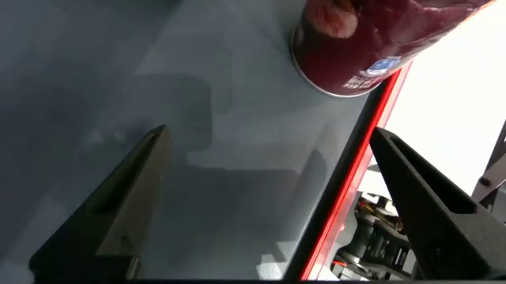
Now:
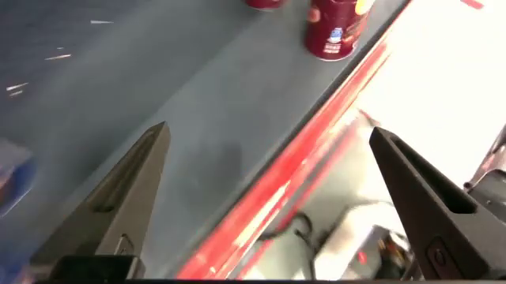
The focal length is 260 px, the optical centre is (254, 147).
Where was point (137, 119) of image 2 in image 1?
out of view
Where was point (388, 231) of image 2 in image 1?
[362, 192]
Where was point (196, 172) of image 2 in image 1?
out of view
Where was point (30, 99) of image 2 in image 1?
out of view
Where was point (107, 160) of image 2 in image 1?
out of view
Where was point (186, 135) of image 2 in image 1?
out of view
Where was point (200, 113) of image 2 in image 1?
hidden
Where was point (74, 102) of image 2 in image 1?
out of view
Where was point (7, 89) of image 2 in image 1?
out of view
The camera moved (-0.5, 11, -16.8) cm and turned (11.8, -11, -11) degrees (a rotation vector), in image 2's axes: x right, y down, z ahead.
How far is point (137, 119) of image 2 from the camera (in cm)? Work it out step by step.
Same point in image 1: out of view, so can't triangulate
Estimated depth ≈ 31.8 cm
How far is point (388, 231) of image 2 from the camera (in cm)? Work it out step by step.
Same point in image 1: (362, 192)
Lens distortion: small
With the camera's turn undone = (362, 192) rotated by (-11.8, 11, 11) degrees = (418, 288)
Shift in y = 288 - 231 = 57 px
Pixels from centre = 288 - 147 = 141 px
Depth = (focal length · move down - pixels from centre · move ahead) / shift = (260 · 11 - 141 · (-16.8)) / 57 = (2860 - (-2368.8)) / 57 = 5228.8 / 57 = 91.7 cm
